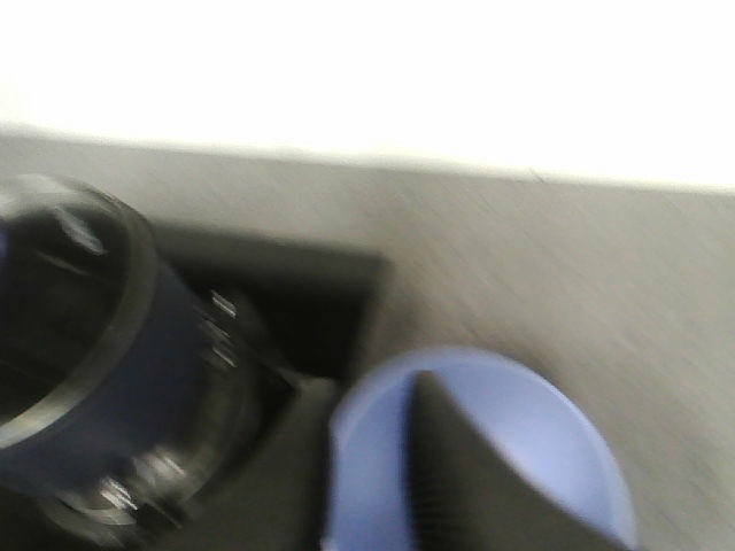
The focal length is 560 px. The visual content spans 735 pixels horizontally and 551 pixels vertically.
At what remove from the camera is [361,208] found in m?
0.515

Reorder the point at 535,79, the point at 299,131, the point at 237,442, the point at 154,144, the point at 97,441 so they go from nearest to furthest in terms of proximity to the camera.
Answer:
the point at 97,441 < the point at 237,442 < the point at 535,79 < the point at 299,131 < the point at 154,144

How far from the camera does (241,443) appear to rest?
391 mm

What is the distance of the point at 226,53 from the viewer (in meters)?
0.490

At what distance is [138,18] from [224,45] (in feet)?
0.258

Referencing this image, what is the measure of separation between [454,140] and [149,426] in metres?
0.329

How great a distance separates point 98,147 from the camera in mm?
643

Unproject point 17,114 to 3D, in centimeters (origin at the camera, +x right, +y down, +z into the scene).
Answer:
(-41.4, -17.5, 66.2)

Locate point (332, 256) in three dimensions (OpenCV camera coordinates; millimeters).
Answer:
(-34, -6, 483)

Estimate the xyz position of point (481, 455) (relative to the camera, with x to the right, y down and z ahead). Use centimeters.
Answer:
(1.6, 2.8, 8.1)

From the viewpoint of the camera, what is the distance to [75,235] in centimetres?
34.9

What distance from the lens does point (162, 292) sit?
0.329m

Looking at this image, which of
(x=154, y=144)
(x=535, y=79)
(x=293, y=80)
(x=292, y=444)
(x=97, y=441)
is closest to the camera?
(x=292, y=444)

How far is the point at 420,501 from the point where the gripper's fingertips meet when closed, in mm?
26

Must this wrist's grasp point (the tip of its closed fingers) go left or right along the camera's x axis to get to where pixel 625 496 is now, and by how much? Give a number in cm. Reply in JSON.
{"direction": "right", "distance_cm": 14.8}

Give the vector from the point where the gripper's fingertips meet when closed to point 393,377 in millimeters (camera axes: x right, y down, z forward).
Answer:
(12, 36, 218)

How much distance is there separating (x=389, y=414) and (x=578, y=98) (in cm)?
27.0

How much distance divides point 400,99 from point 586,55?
14.9 cm

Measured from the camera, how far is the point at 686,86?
39.0 centimetres

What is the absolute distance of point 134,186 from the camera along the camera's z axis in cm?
59.3

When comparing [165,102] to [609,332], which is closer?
[609,332]

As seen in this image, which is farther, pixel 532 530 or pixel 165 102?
pixel 165 102

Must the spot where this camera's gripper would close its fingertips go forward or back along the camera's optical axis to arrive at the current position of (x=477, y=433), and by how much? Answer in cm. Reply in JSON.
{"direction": "back", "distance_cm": 3.1}

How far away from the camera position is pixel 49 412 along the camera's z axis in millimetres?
272

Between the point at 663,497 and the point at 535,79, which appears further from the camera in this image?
the point at 535,79

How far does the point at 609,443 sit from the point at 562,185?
0.221m

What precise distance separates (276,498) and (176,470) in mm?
346
